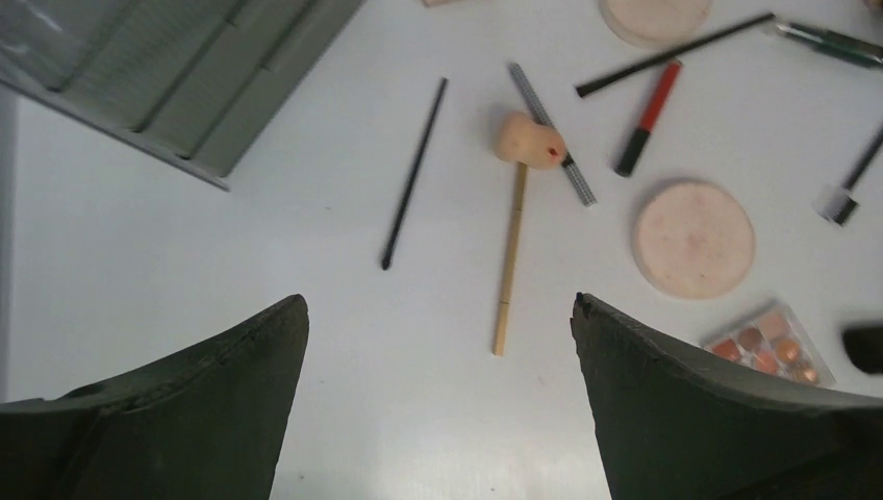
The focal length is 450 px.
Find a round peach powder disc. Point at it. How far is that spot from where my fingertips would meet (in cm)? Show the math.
Where the fingertips would meet: pixel (439, 305), depth ≈ 14.9 cm
Round peach powder disc: pixel (694, 231), depth ≈ 33.9 cm
Forward = object depth − fingertip depth = 33.9 − 14.9 = 19.0 cm
Right of the fingertips ≈ 19.2 cm
Down from the fingertips ≈ -3.3 cm
Distance = √(forward² + right² + down²) = √(19.0² + 19.2² + (-3.3)²) = 27.2 cm
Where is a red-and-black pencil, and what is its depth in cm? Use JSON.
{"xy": [638, 140], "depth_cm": 35.0}
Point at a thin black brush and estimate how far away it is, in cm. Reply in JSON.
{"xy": [443, 85], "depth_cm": 36.9}
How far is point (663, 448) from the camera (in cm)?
8.8
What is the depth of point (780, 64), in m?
0.365
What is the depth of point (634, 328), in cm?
10.8
